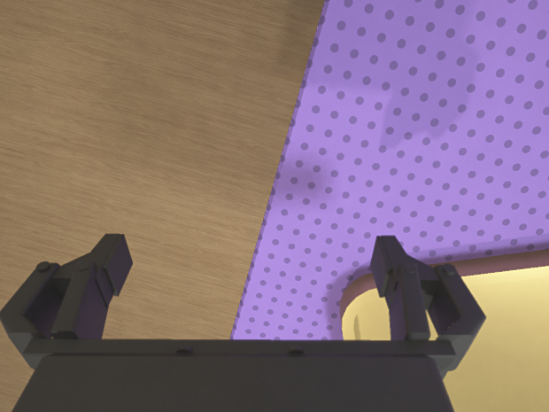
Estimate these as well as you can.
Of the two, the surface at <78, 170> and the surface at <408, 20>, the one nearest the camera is the surface at <408, 20>.
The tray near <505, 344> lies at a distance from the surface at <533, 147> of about 133 millimetres.
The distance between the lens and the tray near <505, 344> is 241 millimetres.
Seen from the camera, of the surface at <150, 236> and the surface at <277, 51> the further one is the surface at <150, 236>.
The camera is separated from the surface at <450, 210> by 212 millimetres.
